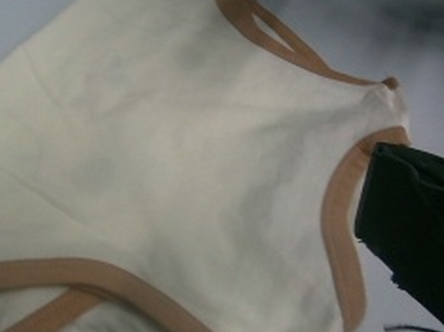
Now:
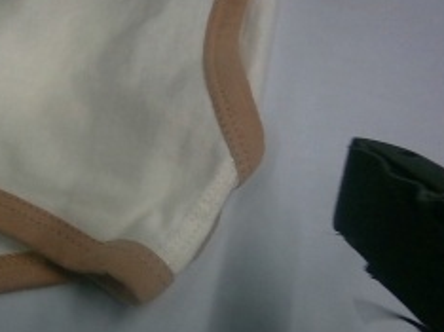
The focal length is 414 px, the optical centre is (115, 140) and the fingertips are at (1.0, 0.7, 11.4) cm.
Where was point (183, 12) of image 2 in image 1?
[307, 184]
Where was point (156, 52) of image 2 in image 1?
[287, 213]
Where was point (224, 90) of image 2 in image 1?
[341, 264]
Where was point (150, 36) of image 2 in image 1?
[283, 199]
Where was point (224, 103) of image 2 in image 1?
[341, 275]
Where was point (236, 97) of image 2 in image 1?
[350, 272]
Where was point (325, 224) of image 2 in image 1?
out of view
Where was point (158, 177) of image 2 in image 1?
[282, 315]
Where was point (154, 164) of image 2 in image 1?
[280, 304]
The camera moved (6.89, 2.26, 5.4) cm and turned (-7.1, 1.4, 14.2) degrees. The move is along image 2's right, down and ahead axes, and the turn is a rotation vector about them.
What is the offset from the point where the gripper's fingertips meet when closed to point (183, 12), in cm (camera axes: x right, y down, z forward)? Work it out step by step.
In image 1: (307, 184)
Lens distortion: small
Corrected for the turn = (307, 184) rotated by (7.1, -1.4, -14.2) degrees = (294, 86)
Shift in x = 294 - 183 = 111 px
Pixels from centre = 294 - 115 = 179 px
Depth = (focal length · move right - pixels from centre · move ahead) / shift = (414 · 6.89 - 179 · 5.4) / 111 = (2852.46 - 966.6) / 111 = 1885.86 / 111 = 17.0 cm
Right of the camera = (x - centre x) · depth / focal length = (183 - 115) · 17.0 / 414 = 2.8 cm
Down from the camera = (y - centre y) · depth / focal length = (12 - 140) · 17.0 / 414 = -5.3 cm
Offset = (right, down, depth) - fingertips = (2.8, -5.3, 17.0) - (1.0, 0.7, 11.4) = (1.8, -6.0, 5.6) cm
Would closing now pinch that exact spot? no
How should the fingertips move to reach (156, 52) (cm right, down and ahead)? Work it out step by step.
In image 1: (287, 213)
Lens distortion: small
Corrected for the turn = (287, 213) rotated by (7.1, -1.4, -14.2) degrees = (280, 119)
Shift in x = 280 - 156 = 124 px
Pixels from centre = 280 - 115 = 165 px
Depth = (focal length · move right - pixels from centre · move ahead) / shift = (414 · 6.89 - 165 · 5.4) / 124 = (2852.46 - 891) / 124 = 1961.46 / 124 = 15.8 cm
Right of the camera = (x - centre x) · depth / focal length = (156 - 115) · 15.8 / 414 = 1.6 cm
Down from the camera = (y - centre y) · depth / focal length = (52 - 140) · 15.8 / 414 = -3.4 cm
Offset = (right, down, depth) - fingertips = (1.6, -3.4, 15.8) - (1.0, 0.7, 11.4) = (0.6, -4.1, 4.4) cm
Would closing now pinch that exact spot? no
